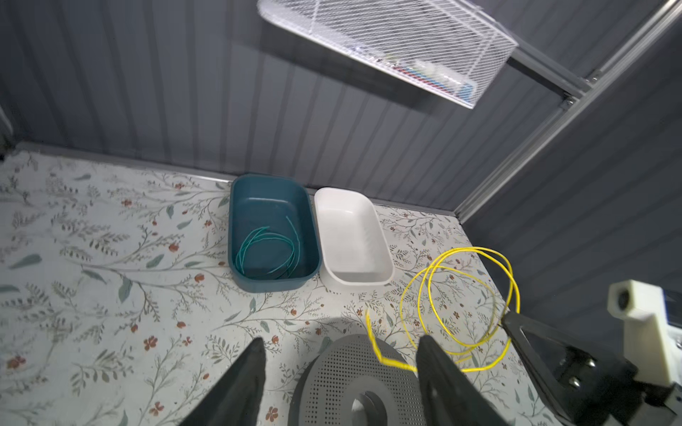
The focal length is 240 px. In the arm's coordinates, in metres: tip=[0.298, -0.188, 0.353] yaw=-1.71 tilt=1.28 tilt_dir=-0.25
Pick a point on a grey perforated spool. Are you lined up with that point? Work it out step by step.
Grey perforated spool: pixel (346, 373)
Where the gripper would land if it went straight down: below the picture
Gap right in the picture ≈ 0.117 m
Gap up in the picture ≈ 0.064 m
Picture right, in the arm's axes = (cos(yaw), sin(yaw)) = (cos(-1.71), sin(-1.71)) = (-0.139, -0.990)
Picture up, in the arm's axes = (-sin(yaw), cos(yaw)) = (0.990, -0.139)
Move = gap right * picture right + gap up * picture up = 0.117 * (-0.139, -0.990) + 0.064 * (0.990, -0.139) = (0.047, -0.125) m
Target = tip + move = (0.298, -0.188) + (0.047, -0.125) = (0.345, -0.313) m
Length of the move = sqrt(0.047^2 + (-0.125)^2) = 0.134 m
Lined up (within 0.02 m)? 0.134 >= 0.02, so no
